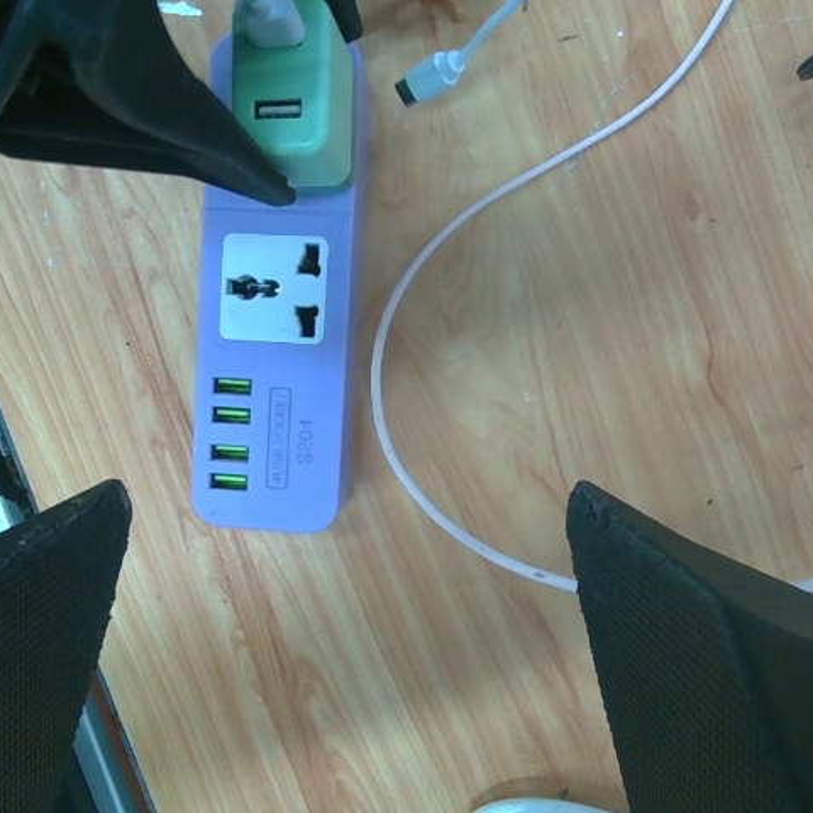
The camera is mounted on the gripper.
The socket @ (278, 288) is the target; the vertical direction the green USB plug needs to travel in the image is down.
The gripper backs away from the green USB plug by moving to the right.
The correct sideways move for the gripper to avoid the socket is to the right.
